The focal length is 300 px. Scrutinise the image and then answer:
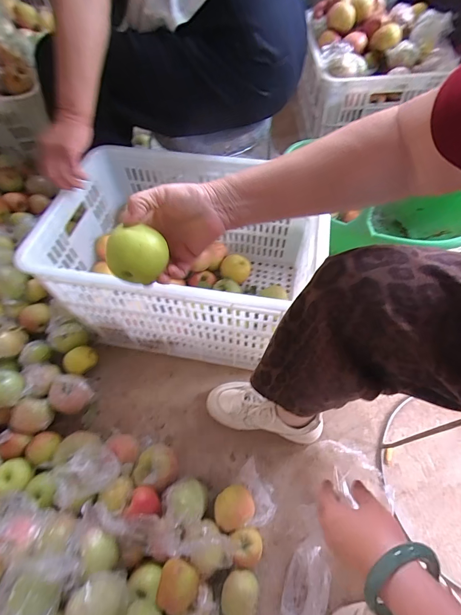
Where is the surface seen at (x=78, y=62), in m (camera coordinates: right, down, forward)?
(-0.254, -0.409, 0.509)

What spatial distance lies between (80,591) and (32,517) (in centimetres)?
15.5

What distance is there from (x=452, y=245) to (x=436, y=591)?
0.64 meters

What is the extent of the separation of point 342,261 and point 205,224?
0.15 meters

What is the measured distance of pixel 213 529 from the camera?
529mm

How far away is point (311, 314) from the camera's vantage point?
13.82 inches

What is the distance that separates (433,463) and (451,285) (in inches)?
19.69

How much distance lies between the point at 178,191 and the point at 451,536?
72.4cm

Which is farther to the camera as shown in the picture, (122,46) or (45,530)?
(122,46)

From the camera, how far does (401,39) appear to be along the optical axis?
817mm

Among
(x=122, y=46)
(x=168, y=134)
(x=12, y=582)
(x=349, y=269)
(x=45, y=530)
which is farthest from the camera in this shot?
(x=168, y=134)

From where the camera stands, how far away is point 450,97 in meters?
0.23

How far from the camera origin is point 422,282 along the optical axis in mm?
287

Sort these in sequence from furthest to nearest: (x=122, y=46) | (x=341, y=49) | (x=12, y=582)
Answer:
(x=341, y=49), (x=122, y=46), (x=12, y=582)

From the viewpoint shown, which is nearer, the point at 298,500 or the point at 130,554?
the point at 130,554

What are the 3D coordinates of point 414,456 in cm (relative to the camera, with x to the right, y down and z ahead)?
(36.9, 29.8, 61.1)

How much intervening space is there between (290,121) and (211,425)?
1136 millimetres

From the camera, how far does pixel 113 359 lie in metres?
0.73

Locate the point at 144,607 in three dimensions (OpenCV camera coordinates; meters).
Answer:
(-0.125, 0.437, 0.444)

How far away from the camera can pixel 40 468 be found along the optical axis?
0.58m

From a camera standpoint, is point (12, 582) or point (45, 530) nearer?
point (12, 582)

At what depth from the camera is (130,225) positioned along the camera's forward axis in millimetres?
314

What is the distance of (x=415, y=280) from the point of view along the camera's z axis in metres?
0.29
